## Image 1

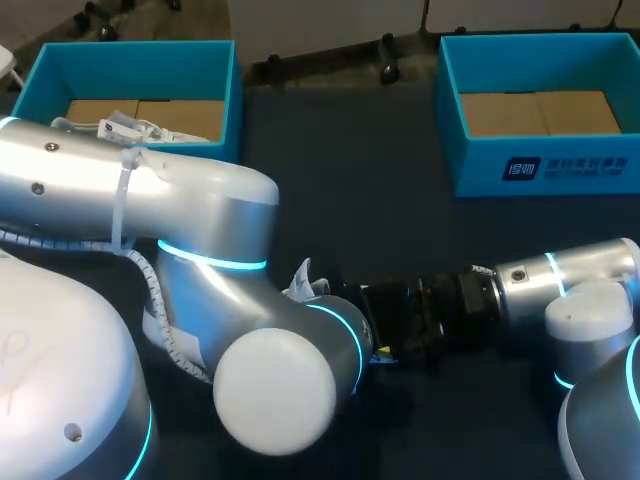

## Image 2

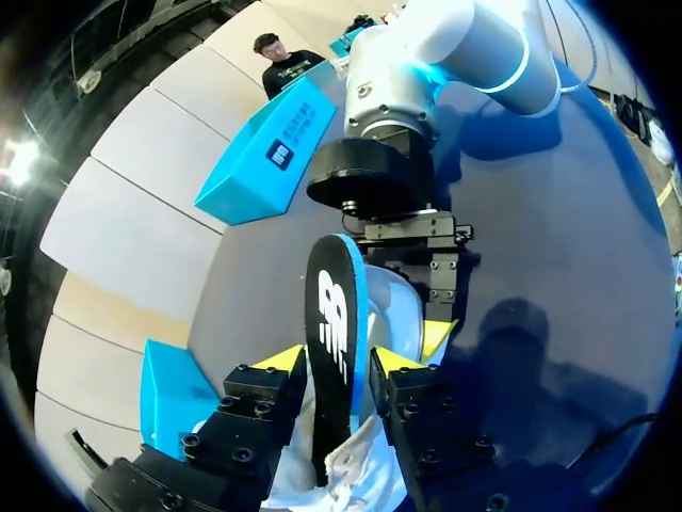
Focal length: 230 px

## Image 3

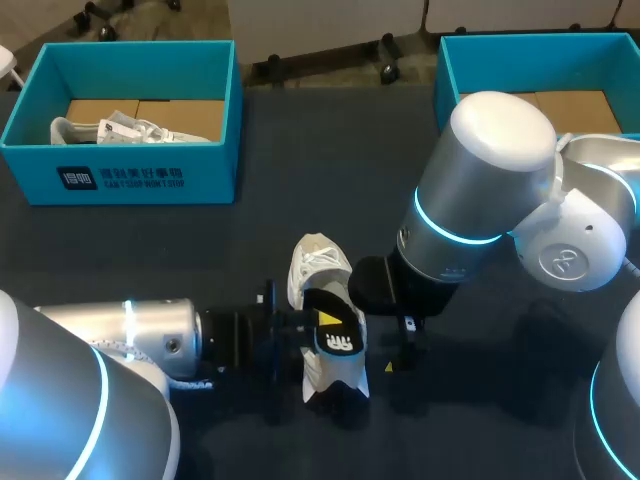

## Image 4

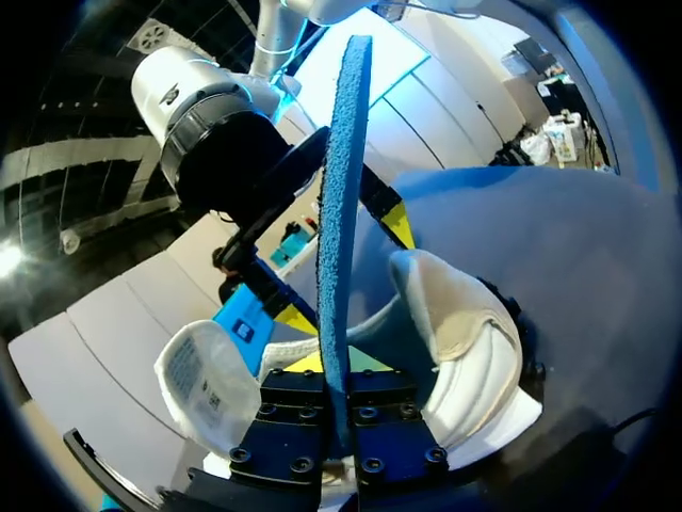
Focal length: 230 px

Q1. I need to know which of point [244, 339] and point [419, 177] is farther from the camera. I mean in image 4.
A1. point [419, 177]

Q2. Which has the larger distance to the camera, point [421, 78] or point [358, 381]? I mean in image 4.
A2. point [421, 78]

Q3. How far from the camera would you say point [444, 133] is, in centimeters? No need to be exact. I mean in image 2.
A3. about 27cm

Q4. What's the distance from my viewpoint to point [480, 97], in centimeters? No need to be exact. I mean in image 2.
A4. about 25cm

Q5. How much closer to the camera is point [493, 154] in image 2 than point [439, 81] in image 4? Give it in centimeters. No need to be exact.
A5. 130cm

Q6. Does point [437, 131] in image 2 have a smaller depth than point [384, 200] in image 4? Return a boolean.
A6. false

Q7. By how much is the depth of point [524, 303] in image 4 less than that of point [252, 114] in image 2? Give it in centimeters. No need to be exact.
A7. 166cm

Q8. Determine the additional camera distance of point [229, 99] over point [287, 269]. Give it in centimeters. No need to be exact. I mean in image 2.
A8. about 120cm

